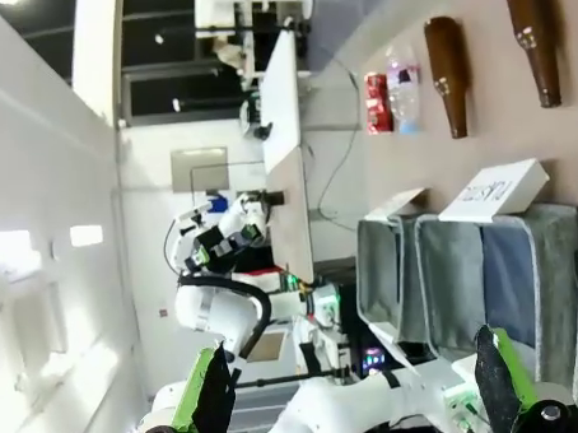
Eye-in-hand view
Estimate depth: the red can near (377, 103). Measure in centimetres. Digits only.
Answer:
95.1
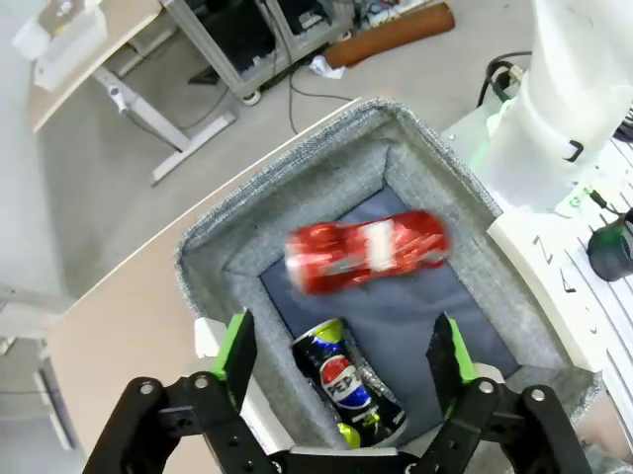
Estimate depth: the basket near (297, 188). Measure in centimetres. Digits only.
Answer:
30.8
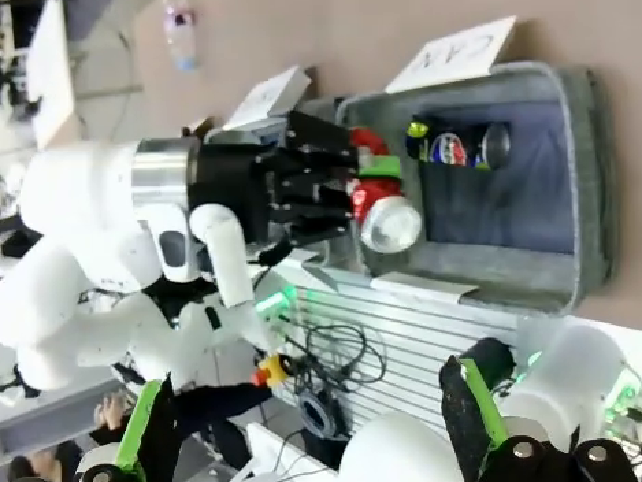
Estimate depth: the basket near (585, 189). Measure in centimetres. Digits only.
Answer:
37.8
